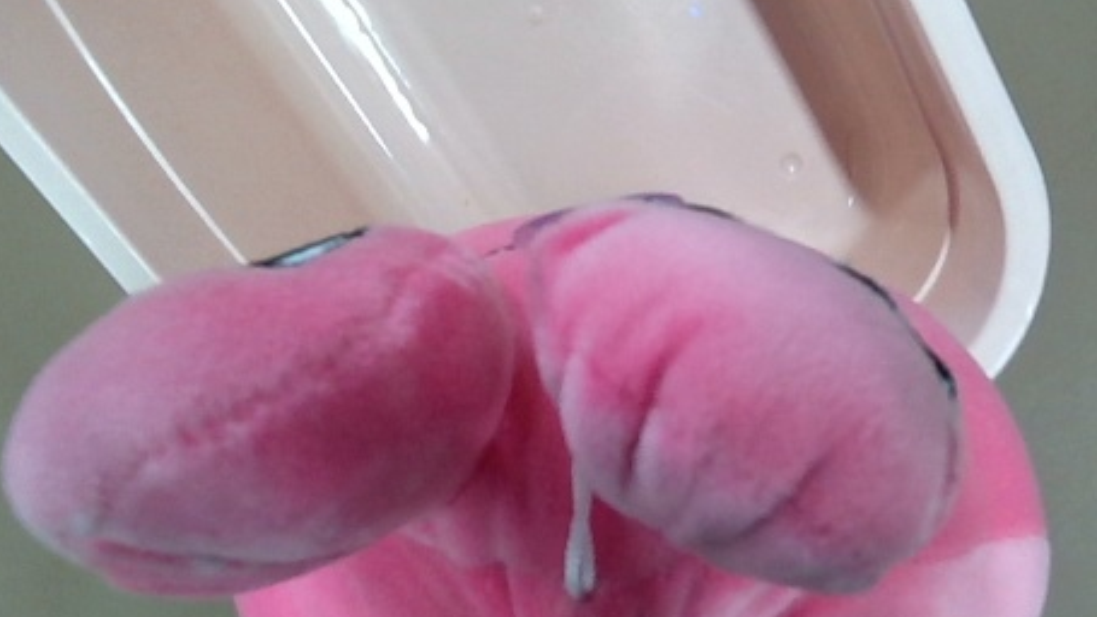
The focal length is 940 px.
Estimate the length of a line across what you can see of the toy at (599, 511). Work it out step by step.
Actual size ≈ 17.0 cm
Endpoints: (12, 499), (1043, 521)
Size in the image = sqrt((1043 - 12)^2 + (521 - 499)^2) = 1031 px
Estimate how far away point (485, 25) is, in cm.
36.3
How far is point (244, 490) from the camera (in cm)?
11.9
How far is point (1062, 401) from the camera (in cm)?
42.7
